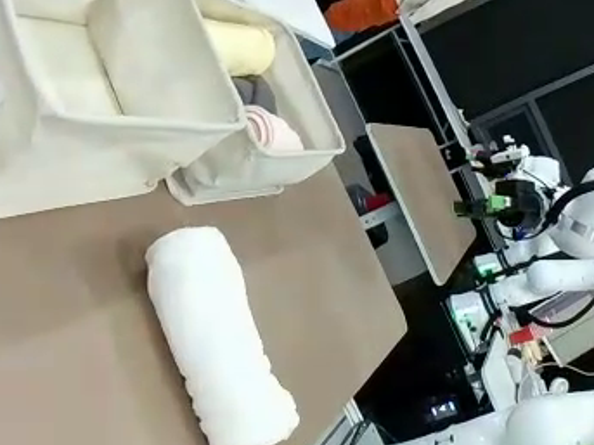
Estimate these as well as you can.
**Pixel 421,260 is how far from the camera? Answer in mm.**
About 2058 millimetres.

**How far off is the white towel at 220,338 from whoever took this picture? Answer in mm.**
About 526 millimetres.

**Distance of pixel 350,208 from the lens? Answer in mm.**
About 1170 millimetres.

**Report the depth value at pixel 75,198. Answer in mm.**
About 508 millimetres.

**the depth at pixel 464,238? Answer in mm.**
About 2626 millimetres.

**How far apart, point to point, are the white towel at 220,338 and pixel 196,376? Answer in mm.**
About 39 millimetres.

